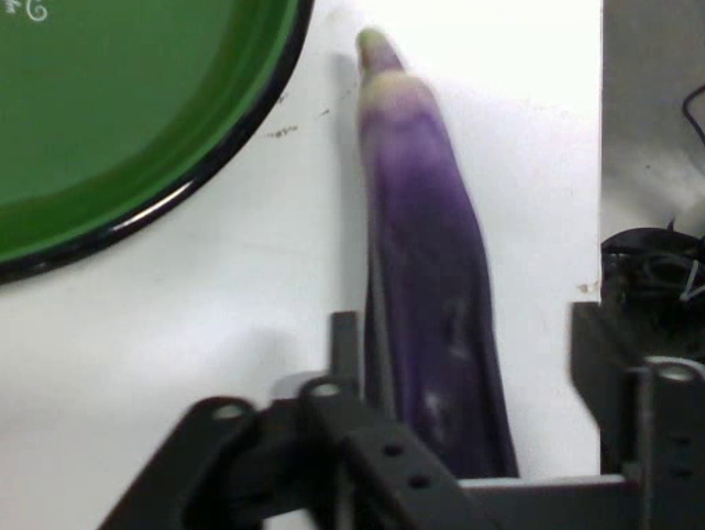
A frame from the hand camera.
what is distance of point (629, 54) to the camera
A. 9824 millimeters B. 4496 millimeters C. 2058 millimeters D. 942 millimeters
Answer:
D
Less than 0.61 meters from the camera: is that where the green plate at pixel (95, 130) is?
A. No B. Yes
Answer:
B
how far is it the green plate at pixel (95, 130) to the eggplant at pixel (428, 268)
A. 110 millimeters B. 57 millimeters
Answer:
A
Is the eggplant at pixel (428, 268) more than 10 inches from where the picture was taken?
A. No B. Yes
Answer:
A
